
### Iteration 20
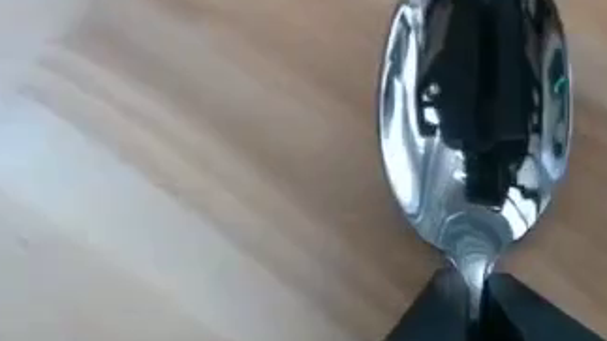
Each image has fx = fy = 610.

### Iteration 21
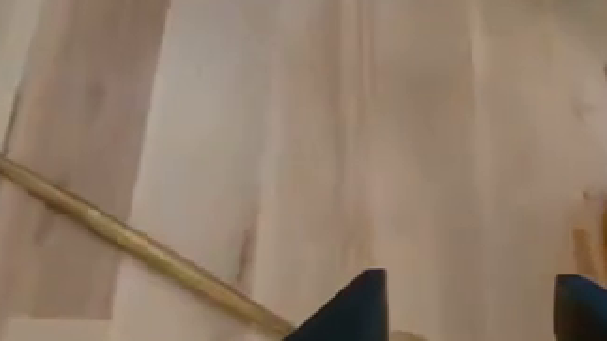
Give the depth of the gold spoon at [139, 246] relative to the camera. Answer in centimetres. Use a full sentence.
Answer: The z-distance from the camera to the gold spoon at [139, 246] is 22.4 cm.
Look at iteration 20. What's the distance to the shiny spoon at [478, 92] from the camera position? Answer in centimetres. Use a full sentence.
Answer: The z-distance from the camera to the shiny spoon at [478, 92] is 9.5 cm.
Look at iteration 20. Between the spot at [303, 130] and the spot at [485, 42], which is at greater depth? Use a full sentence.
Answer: Comparing the spot at [303, 130] with the spot at [485, 42], the object at greater depth is the spot at [303, 130].
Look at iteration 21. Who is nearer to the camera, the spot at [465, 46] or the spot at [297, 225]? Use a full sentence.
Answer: Comparing the spot at [465, 46] with the spot at [297, 225], the nearer to the camera is the spot at [297, 225].
